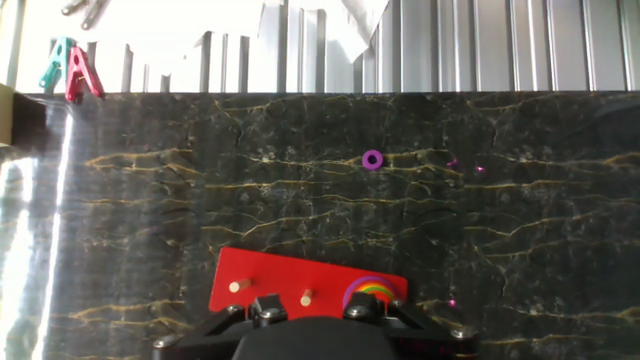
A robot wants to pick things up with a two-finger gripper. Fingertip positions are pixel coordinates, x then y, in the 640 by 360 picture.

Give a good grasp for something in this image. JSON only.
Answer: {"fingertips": [[55, 89], [101, 53]]}

